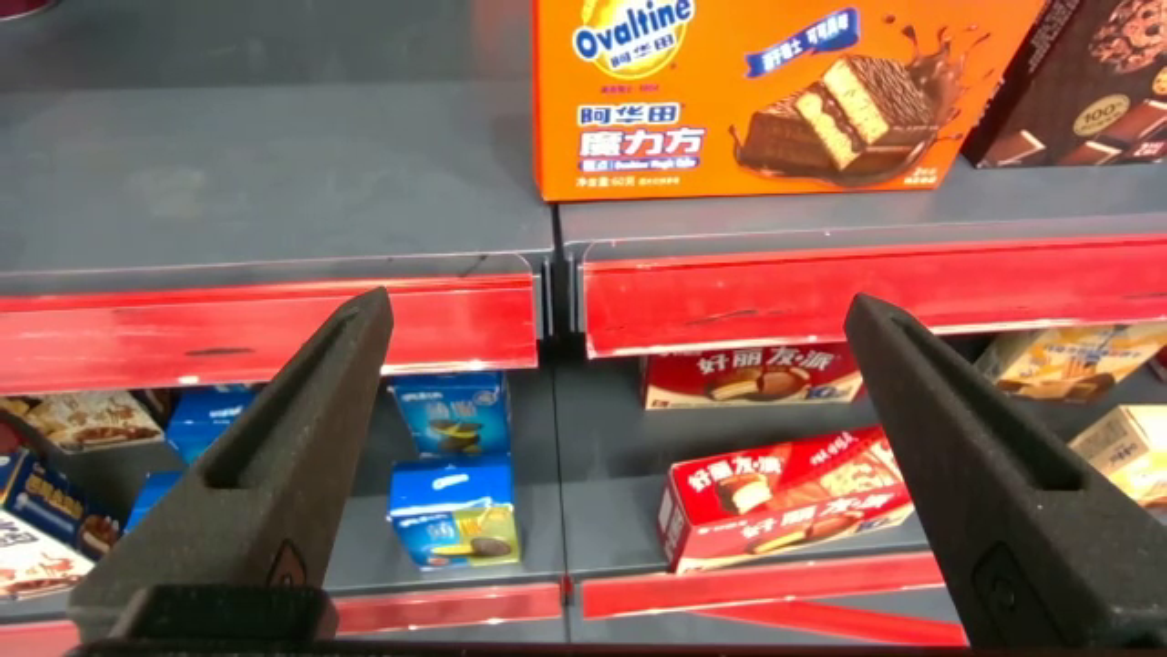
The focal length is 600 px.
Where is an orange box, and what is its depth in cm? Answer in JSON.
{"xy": [743, 97], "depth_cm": 22.0}
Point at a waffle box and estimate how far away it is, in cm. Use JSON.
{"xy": [759, 502], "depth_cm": 48.5}
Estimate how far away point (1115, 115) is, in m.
0.249
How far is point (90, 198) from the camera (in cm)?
25.9
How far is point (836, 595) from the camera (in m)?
0.592
